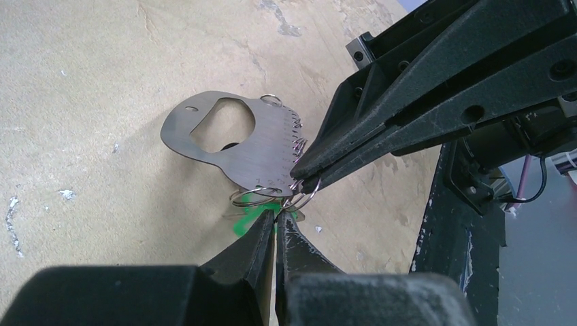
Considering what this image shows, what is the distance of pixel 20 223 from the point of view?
0.459ft

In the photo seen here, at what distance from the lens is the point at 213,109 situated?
0.227 meters

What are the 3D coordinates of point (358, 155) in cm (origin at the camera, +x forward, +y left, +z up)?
(12.9, -2.9, 0.4)

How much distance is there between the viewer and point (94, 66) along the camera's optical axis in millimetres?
193

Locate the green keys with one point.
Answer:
[248,219]

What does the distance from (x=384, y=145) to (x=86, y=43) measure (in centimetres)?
20.7

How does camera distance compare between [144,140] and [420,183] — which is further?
[420,183]

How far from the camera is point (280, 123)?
22.1 cm

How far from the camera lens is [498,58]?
4.67 inches

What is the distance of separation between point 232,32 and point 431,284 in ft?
0.958

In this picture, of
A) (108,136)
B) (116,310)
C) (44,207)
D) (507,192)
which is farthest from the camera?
(507,192)

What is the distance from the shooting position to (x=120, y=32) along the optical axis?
8.45 inches

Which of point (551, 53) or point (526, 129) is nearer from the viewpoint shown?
point (551, 53)

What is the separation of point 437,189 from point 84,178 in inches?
13.34

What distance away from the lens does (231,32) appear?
27.7 centimetres

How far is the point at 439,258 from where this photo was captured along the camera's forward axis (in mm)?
289

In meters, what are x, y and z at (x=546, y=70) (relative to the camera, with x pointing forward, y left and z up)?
(0.111, -0.098, 0.037)

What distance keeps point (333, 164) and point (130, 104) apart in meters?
0.147

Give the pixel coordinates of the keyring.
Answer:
(262,153)
